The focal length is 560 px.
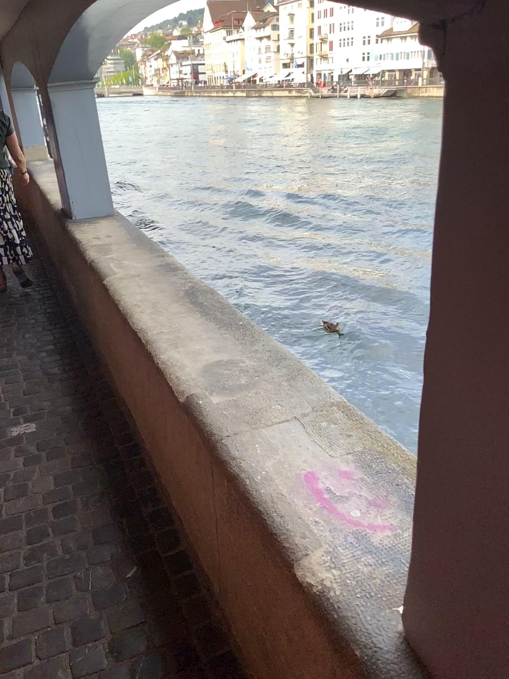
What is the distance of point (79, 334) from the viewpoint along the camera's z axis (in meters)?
3.62

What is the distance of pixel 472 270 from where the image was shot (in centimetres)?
59

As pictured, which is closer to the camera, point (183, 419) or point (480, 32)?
point (480, 32)

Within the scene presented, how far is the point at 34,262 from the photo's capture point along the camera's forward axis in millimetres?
4543

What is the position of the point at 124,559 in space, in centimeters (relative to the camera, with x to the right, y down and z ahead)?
(-42, 75, 185)

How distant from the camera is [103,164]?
3.92 metres

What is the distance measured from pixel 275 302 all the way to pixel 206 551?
3.24ft

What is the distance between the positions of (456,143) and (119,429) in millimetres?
2237

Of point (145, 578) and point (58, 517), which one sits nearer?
point (145, 578)

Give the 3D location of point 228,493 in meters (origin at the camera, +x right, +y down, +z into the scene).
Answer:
(-0.06, 0.39, 1.37)

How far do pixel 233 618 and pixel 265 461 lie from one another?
53 centimetres

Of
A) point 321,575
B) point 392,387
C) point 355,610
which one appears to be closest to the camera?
point 355,610

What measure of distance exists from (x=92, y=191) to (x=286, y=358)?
2597 millimetres

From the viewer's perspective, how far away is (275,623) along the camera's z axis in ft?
3.95

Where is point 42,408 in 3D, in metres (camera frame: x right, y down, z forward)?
(-1.04, 0.38, 2.78)

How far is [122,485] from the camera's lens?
86.8 inches

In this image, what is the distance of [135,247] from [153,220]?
1.67 feet

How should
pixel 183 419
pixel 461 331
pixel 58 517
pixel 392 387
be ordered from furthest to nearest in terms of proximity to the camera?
pixel 58 517 > pixel 183 419 > pixel 392 387 > pixel 461 331

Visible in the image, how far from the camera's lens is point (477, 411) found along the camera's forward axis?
2.06 ft

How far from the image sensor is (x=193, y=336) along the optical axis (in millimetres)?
1993

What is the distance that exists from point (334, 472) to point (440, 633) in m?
0.52

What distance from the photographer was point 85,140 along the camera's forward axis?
147 inches

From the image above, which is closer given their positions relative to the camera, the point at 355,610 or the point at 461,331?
the point at 461,331
